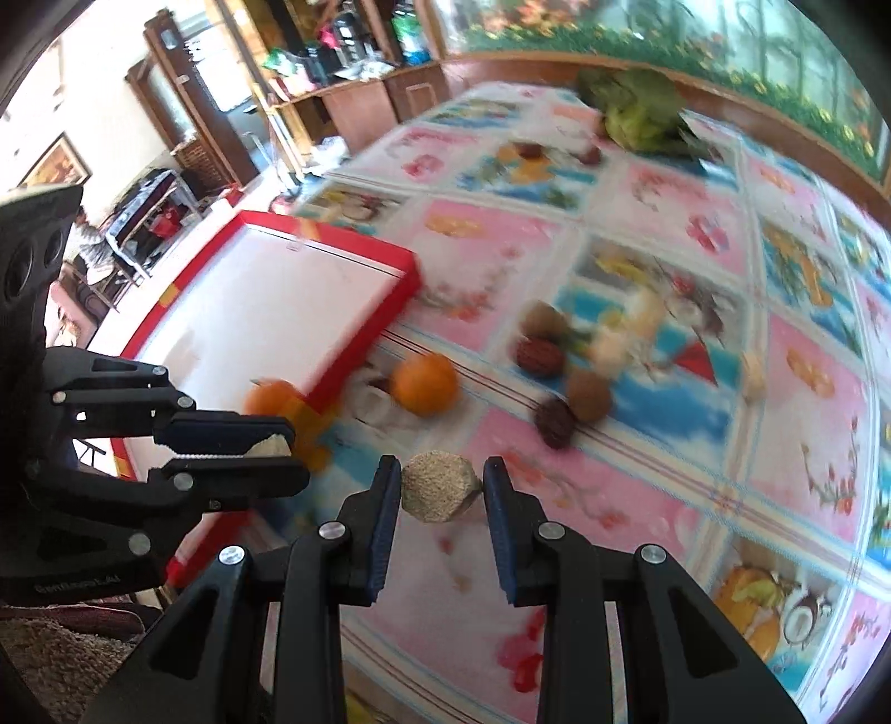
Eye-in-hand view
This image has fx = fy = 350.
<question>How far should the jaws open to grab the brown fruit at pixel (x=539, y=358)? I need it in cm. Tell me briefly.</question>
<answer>The width across the brown fruit at pixel (x=539, y=358) works out to 2.5 cm.</answer>
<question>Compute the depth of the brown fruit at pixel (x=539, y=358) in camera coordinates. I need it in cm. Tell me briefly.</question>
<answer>The distance between the lens and the brown fruit at pixel (x=539, y=358) is 16.4 cm.</answer>
